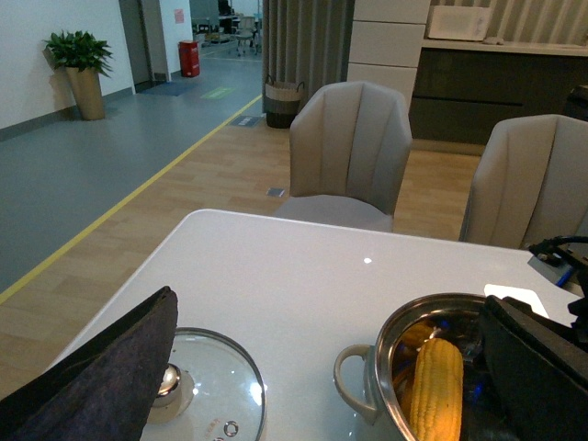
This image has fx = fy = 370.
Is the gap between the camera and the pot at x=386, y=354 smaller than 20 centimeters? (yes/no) No
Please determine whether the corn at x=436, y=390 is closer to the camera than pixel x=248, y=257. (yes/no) Yes
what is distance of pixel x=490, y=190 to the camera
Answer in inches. 43.0 inches
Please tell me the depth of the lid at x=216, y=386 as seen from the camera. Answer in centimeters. 46.5 centimeters
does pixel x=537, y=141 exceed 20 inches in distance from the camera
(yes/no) Yes
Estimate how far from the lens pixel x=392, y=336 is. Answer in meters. 0.375 meters
